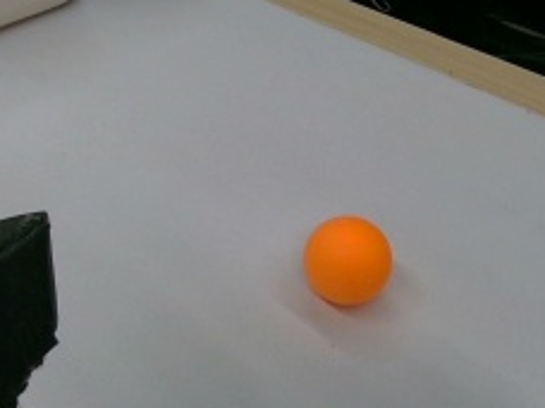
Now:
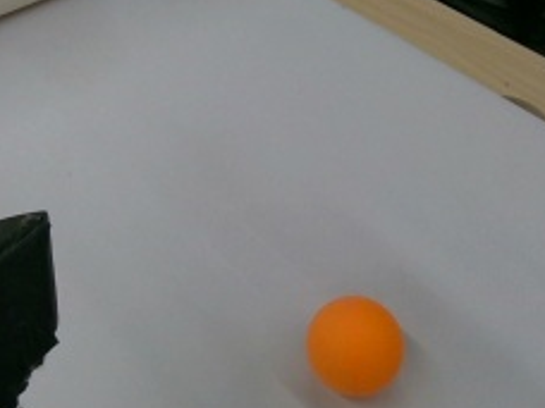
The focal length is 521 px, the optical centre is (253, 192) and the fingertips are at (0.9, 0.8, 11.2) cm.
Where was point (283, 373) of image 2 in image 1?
[282, 296]
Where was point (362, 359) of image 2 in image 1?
[356, 259]
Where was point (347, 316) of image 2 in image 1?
[339, 228]
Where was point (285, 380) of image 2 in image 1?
[283, 300]
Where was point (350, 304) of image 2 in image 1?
[340, 221]
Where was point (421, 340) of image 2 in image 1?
[406, 262]
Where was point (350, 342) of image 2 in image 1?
[344, 246]
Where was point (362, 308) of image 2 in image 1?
[352, 222]
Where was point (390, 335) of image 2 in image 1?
[382, 247]
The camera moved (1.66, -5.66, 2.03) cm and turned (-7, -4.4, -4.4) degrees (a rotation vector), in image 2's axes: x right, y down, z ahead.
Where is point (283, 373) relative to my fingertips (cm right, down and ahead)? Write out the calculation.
In image 1: (282, 296)
Lens distortion: small
Corrected for the turn = (282, 296) rotated by (7, 4.4, 4.4) degrees = (316, 235)
Disparity in y = 235 - 373 = -138 px
Pixels from centre = 235 - 192 = 43 px
Depth = (focal length * move down - pixels from centre * move ahead) / disparity = (521 * (-5.66) - 43 * 2.03) / (-138) = (-2948.86 - 87.29) / (-138) = -3036.15 / (-138) = 22.0 cm
Right of the camera = (x - centre x) * depth / focal length = (283 - 253) * 22.0 / 521 = 1.3 cm
Down from the camera = (y - centre y) * depth / focal length = (373 - 192) * 22.0 / 521 = 7.6 cm
Offset = (right, down, depth) - fingertips = (1.3, 7.6, 22.0) - (0.9, 0.8, 11.2) = (0.4, 6.8, 10.8) cm
Is that point where the fingertips would close? no
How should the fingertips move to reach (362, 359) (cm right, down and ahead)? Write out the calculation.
In image 1: (356, 259)
Lens distortion: small
Corrected for the turn = (356, 259) rotated by (7, 4.4, 4.4) degrees = (394, 205)
Disparity in y = 205 - 359 = -154 px
Pixels from centre = 205 - 192 = 13 px
Depth = (focal length * move down - pixels from centre * move ahead) / disparity = (521 * (-5.66) - 13 * 2.03) / (-154) = (-2948.86 - 26.39) / (-154) = -2975.25 / (-154) = 19.3 cm
Right of the camera = (x - centre x) * depth / focal length = (362 - 253) * 19.3 / 521 = 4.0 cm
Down from the camera = (y - centre y) * depth / focal length = (359 - 192) * 19.3 / 521 = 6.2 cm
Offset = (right, down, depth) - fingertips = (4.0, 6.2, 19.3) - (0.9, 0.8, 11.2) = (3.1, 5.4, 8.1) cm
Is that point where the fingertips would close? no
